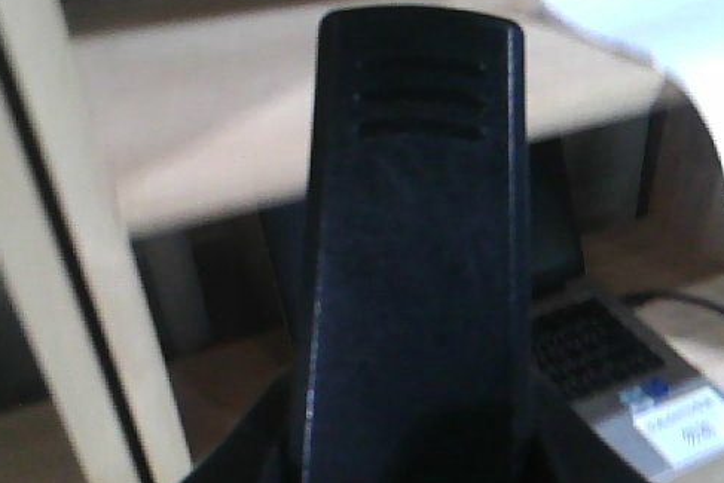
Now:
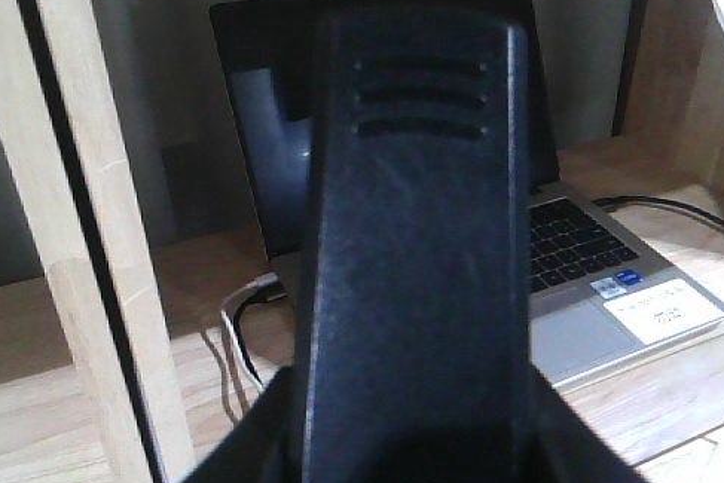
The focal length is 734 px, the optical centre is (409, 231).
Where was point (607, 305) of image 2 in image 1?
[636, 421]
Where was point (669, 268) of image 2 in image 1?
[697, 376]
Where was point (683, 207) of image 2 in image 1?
[710, 307]
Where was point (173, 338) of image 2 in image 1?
hidden
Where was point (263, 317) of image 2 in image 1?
hidden
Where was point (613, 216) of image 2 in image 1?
[639, 315]
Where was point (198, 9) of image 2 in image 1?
hidden
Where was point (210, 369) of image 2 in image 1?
out of view
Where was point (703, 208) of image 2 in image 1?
out of view
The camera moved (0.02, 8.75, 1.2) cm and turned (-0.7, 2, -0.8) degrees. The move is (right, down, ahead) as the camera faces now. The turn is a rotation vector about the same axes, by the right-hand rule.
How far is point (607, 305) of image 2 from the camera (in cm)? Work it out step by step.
Match in image 1: (636, 421)
Lens distortion: small
With the camera's turn undone = (636, 421) rotated by (0.7, -2, 0.8) degrees = (605, 413)
Parallax in y = 413 - 305 = 108 px
Pixels from centre = 413 - 231 = 182 px
Depth = (focal length * move down - pixels from centre * move ahead) / parallax = (734 * 8.75 - 182 * 1.2) / 108 = (6422.5 - 218.4) / 108 = 6204.1 / 108 = 57.4 cm
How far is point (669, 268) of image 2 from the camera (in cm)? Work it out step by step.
Match in image 1: (697, 376)
Lens distortion: small
With the camera's turn undone = (697, 376) rotated by (0.7, -2, 0.8) degrees = (665, 369)
Parallax in y = 369 - 268 = 101 px
Pixels from centre = 369 - 231 = 138 px
Depth = (focal length * move down - pixels from centre * move ahead) / parallax = (734 * 8.75 - 138 * 1.2) / 101 = (6422.5 - 165.6) / 101 = 6256.9 / 101 = 61.9 cm
